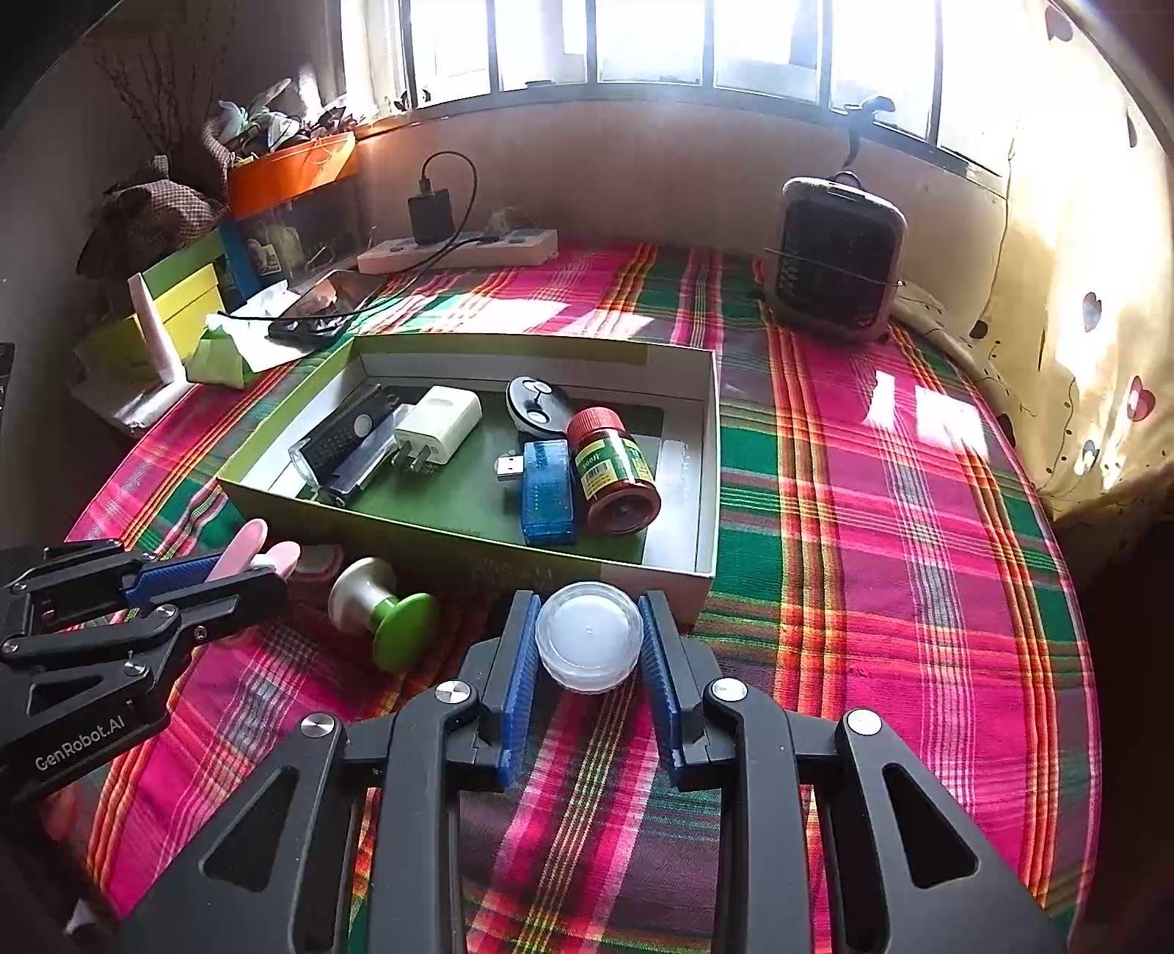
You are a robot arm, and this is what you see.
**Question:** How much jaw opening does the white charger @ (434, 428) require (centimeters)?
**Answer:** 4.9 centimeters

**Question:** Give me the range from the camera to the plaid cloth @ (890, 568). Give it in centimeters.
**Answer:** 17.8 centimeters

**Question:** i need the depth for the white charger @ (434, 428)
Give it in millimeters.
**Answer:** 220 millimeters

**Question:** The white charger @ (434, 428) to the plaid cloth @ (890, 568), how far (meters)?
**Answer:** 0.237 meters

